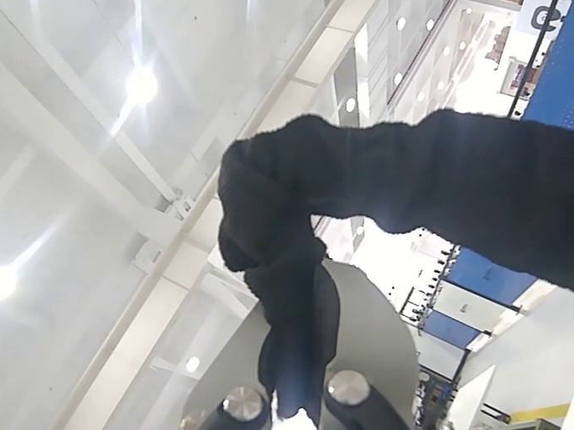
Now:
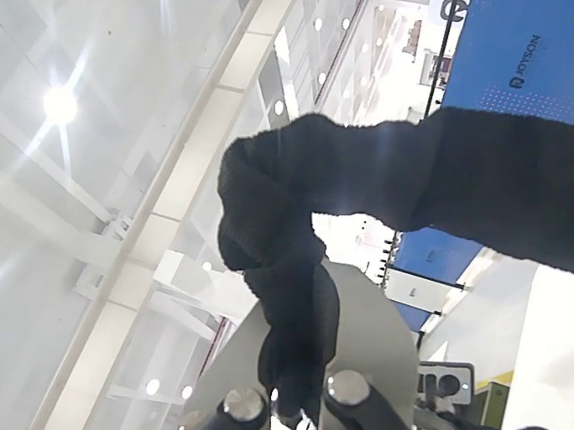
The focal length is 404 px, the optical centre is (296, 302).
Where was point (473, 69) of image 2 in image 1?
[562, 84]
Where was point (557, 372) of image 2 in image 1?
out of view
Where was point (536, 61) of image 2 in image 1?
out of view
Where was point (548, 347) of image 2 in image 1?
out of view
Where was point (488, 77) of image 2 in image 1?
out of view
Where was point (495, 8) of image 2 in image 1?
out of view
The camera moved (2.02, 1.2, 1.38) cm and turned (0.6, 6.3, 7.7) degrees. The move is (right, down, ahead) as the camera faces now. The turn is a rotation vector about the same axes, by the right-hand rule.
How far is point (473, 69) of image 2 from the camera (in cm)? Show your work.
Match in image 1: (562, 84)
Lens distortion: too large to triangulate
Estimated depth ≈ 245.8 cm
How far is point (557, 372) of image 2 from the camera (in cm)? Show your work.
Match in image 1: out of view, so can't triangulate
Estimated depth ≈ 43.9 cm
